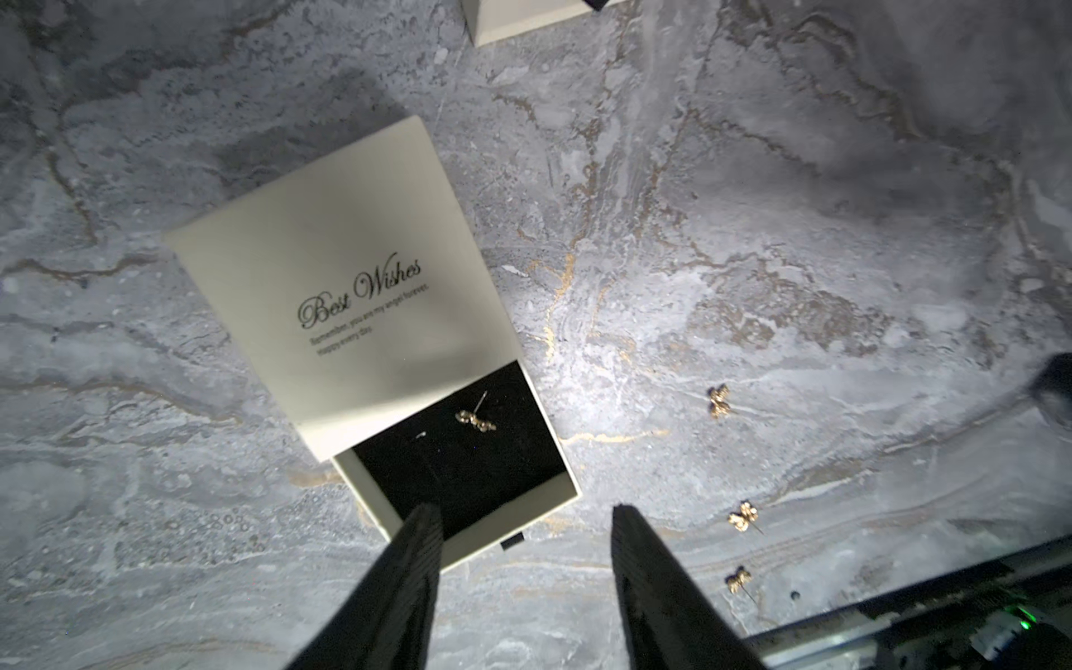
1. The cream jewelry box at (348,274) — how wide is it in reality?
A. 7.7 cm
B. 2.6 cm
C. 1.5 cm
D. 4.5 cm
A. 7.7 cm
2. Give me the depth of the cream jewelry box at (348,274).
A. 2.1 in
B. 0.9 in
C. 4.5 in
C. 4.5 in
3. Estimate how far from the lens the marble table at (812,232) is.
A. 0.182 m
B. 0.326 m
A. 0.182 m
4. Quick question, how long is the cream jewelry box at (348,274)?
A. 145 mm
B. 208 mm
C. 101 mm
A. 145 mm
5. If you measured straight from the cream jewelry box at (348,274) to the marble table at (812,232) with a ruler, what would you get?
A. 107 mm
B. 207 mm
B. 207 mm
